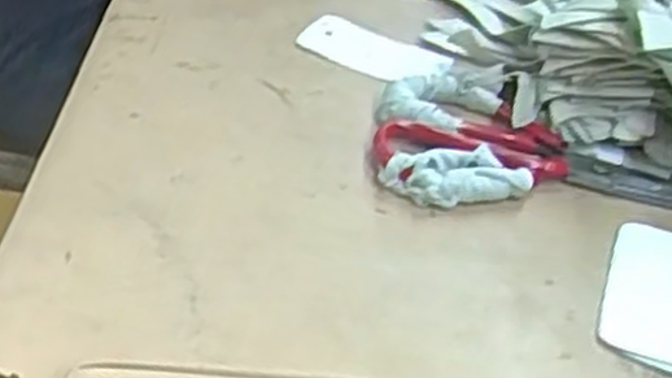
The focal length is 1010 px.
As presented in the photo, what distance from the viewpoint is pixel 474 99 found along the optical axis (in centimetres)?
65.1

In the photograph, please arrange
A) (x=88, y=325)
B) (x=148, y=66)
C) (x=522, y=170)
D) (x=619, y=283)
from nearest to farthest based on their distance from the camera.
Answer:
(x=88, y=325) → (x=619, y=283) → (x=522, y=170) → (x=148, y=66)

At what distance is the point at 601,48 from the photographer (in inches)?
23.56

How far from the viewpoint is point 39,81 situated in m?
0.887

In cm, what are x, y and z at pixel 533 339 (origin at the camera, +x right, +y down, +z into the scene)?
(9.7, 7.4, 49.7)

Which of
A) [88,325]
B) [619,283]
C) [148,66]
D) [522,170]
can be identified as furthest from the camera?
[148,66]

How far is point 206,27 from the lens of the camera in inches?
27.51

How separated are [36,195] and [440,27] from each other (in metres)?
0.329

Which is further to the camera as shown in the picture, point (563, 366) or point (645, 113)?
point (645, 113)

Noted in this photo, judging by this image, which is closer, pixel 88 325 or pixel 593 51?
pixel 88 325

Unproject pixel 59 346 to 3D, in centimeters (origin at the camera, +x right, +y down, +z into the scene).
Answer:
(-12.5, 7.1, 46.0)

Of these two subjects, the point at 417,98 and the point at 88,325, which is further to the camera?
the point at 417,98

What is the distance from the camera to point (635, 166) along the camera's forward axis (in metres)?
0.625

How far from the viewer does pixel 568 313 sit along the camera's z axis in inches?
20.19

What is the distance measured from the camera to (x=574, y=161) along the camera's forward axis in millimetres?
605

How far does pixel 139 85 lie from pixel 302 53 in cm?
12.0

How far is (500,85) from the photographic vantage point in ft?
2.136

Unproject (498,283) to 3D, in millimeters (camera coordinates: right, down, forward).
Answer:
(84, 49, 525)

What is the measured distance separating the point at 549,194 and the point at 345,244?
5.13 inches

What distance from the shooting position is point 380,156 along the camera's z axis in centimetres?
59.6

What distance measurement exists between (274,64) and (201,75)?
0.170 feet

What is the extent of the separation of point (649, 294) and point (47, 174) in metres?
0.328

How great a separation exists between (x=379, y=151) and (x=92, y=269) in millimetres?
185
